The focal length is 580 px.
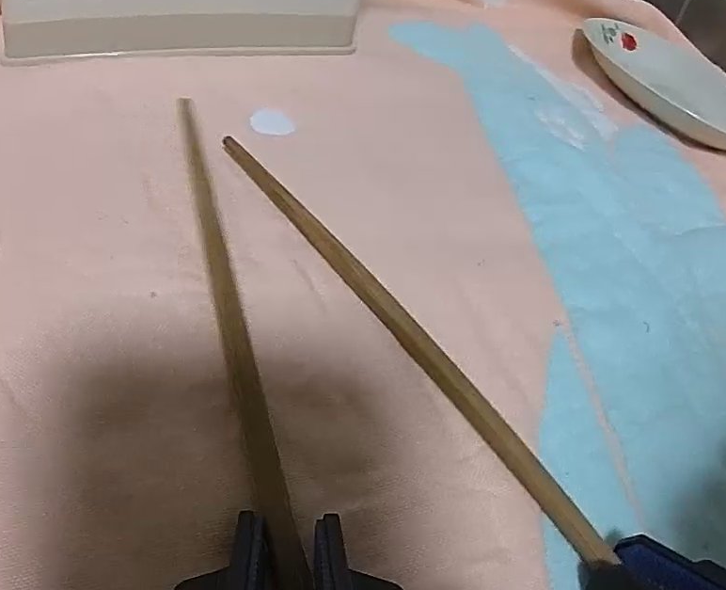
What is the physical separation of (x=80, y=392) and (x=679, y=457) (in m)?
0.18

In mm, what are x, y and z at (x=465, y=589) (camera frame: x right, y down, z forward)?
(26, 68, 122)

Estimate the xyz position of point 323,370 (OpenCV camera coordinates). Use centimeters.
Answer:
(-1.1, 2.0, 15.5)

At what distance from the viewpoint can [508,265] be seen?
20.9 cm

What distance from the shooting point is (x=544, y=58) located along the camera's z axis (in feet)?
1.33

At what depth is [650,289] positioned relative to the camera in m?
0.23

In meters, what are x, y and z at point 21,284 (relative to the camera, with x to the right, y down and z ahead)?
(-0.098, -0.006, 0.148)

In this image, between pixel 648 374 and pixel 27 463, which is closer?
pixel 27 463

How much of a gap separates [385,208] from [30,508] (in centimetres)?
15.5

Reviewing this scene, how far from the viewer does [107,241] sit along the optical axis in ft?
0.55

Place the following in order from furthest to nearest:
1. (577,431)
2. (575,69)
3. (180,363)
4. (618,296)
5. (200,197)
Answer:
(575,69), (618,296), (200,197), (577,431), (180,363)

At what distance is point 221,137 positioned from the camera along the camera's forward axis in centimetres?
22.0

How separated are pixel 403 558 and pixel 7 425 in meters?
0.10

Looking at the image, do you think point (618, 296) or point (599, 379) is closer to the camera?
point (599, 379)

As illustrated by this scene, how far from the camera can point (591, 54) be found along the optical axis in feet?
1.37

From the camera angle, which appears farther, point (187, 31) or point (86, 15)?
point (187, 31)

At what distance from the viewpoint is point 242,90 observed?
251 millimetres

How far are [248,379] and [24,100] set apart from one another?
0.17 metres

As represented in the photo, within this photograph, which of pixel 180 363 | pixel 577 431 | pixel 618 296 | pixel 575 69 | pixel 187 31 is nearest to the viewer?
pixel 180 363

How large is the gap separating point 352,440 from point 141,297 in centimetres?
7.1

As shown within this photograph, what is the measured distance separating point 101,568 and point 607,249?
0.736 feet

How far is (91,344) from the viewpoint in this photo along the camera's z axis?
5.54 inches

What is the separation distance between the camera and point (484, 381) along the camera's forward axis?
0.17 metres
